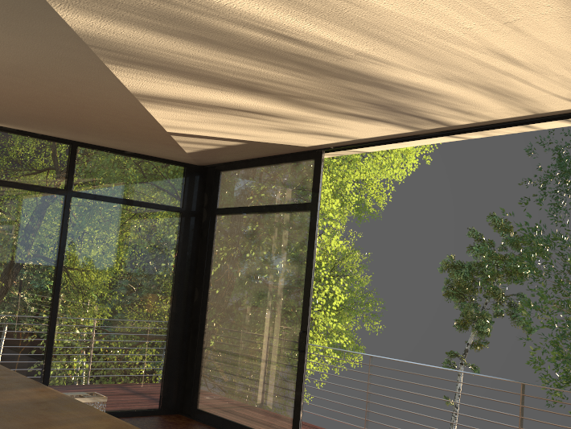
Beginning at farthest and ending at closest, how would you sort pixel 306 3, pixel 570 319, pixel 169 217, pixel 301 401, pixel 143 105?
pixel 570 319 → pixel 169 217 → pixel 301 401 → pixel 143 105 → pixel 306 3

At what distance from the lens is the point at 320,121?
4183 millimetres

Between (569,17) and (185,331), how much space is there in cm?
575

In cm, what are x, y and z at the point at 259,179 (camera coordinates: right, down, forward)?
(-24, -32, 655)

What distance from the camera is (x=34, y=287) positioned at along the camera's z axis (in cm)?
633

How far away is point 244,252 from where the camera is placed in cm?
659

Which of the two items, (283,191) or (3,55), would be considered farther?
(283,191)

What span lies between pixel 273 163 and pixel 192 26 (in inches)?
172

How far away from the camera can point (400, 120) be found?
420 cm

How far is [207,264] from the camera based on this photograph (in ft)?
23.2

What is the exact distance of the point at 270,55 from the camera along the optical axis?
2419 millimetres

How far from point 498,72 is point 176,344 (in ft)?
16.7

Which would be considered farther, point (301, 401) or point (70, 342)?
point (70, 342)

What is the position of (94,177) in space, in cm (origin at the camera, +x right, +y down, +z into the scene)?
(-175, -34, 668)

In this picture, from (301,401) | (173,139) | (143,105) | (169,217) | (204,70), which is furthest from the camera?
(169,217)

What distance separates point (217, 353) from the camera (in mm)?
6728

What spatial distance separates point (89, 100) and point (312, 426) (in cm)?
443

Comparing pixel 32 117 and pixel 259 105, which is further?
pixel 32 117

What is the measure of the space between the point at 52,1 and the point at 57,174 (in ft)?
16.1

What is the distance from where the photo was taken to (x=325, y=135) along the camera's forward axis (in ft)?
16.1

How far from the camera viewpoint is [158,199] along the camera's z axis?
23.1ft

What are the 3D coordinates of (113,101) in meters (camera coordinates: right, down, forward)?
(-0.81, -0.54, 3.43)

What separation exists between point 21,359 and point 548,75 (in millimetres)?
5083
